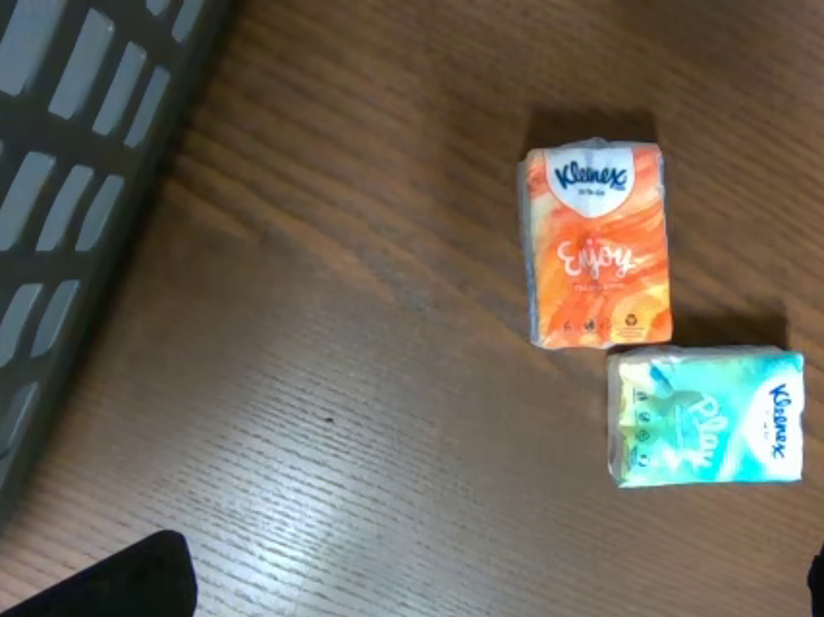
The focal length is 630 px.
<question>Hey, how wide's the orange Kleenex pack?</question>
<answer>54 mm</answer>
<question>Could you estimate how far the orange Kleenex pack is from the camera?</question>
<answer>230 mm</answer>
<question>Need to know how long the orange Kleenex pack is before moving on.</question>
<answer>76 mm</answer>
